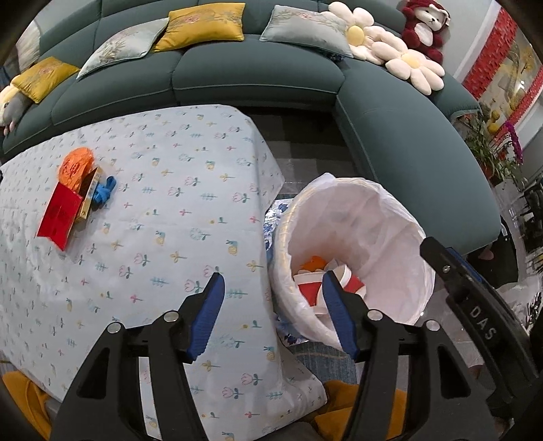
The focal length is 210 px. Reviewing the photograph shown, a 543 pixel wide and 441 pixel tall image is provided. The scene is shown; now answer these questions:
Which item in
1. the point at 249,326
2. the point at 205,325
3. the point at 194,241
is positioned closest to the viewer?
the point at 205,325

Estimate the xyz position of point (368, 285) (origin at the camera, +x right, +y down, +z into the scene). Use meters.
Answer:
(0.208, 0.142, 0.402)

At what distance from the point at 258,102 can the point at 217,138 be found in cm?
58.5

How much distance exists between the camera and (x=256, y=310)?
227 millimetres

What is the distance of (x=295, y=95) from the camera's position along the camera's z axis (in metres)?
0.754

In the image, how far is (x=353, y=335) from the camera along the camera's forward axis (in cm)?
6.9

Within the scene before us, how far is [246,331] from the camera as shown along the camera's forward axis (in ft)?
0.703

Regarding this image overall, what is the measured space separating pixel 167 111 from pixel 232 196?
274mm

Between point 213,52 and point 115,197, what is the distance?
0.743 m

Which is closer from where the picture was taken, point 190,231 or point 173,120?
point 190,231

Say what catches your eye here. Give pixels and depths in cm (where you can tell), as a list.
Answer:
- cloth-covered table (190, 217): 26.7 cm
- orange wrapper (76, 166)
- white-lined trash bin (356, 190): 31.7 cm
- red packet (61, 212)
- teal corner sofa (258, 78): 66.9 cm
- thin yellow box (89, 197)

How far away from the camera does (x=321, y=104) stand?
820 mm

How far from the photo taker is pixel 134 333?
0.213ft

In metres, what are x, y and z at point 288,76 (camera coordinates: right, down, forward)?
(0.065, -0.567, 0.679)

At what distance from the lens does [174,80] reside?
0.608 m

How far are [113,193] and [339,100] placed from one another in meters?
0.843

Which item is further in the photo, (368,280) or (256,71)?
(256,71)

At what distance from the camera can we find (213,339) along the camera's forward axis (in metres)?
0.204
